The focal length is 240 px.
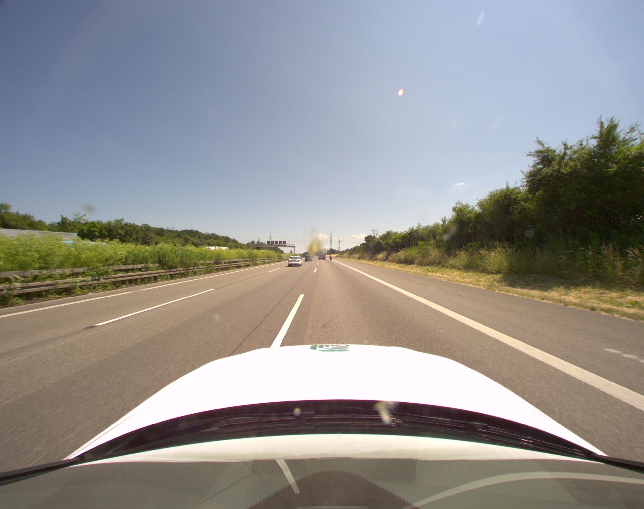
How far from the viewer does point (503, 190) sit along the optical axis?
57.0ft

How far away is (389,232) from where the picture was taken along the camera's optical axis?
1834 inches

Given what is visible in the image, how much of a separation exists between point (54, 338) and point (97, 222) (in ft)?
156

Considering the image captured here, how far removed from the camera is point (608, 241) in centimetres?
1049

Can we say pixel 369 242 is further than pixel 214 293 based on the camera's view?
Yes

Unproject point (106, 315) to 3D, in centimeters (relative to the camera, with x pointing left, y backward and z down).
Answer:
(612, -669, 170)

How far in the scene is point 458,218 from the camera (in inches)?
904

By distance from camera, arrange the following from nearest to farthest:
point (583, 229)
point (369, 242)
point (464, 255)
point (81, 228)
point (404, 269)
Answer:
point (583, 229), point (464, 255), point (404, 269), point (81, 228), point (369, 242)

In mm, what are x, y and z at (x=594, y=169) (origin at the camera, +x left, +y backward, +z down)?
(-12050, -10828, -3701)

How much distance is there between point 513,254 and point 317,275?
12703 mm

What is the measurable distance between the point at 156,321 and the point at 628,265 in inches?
586

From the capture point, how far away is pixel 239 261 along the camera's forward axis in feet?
98.7

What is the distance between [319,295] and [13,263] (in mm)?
10249

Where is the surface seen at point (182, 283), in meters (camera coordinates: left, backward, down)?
(8.96, -15.02, 1.85)

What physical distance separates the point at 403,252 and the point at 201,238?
62391mm

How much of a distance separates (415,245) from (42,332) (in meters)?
35.9

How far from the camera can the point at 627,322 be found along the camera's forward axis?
499 cm

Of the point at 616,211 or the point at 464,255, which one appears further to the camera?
the point at 464,255

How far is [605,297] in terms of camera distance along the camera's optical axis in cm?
769

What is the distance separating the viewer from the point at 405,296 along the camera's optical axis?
8.59m

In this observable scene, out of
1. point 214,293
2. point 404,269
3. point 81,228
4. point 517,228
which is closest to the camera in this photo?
point 214,293

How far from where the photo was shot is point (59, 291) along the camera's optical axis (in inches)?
367
